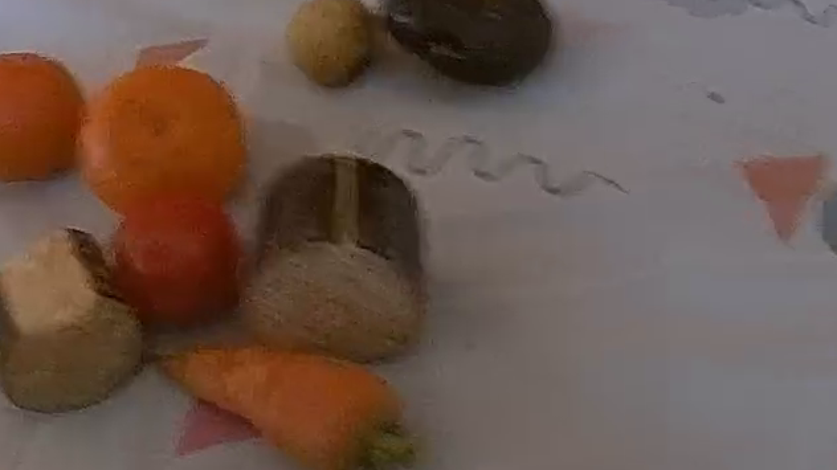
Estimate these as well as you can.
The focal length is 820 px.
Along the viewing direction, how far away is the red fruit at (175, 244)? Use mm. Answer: About 167 millimetres
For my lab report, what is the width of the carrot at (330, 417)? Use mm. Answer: About 18 millimetres
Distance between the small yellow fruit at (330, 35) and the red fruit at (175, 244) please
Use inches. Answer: About 3.3 inches
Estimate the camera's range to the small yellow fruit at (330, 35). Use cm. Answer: About 21.7 centimetres
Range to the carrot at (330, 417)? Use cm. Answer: About 14.0 centimetres
